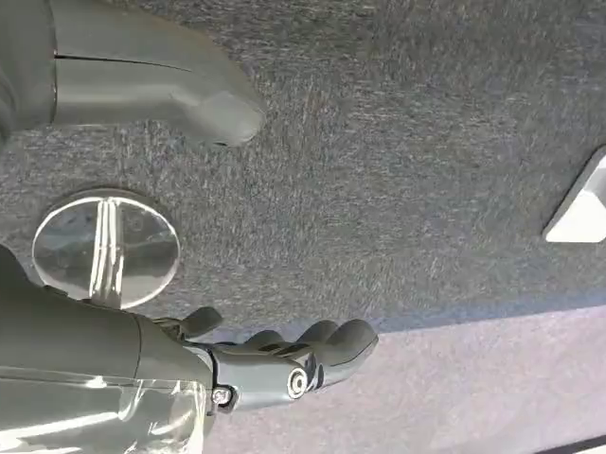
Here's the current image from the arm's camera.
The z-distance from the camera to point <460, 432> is 2.22 m.
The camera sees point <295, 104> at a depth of 0.89 m.
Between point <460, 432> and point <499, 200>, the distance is 1.52 m.
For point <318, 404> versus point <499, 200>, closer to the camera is point <499, 200>.
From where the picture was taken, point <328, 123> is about 0.94 m away.
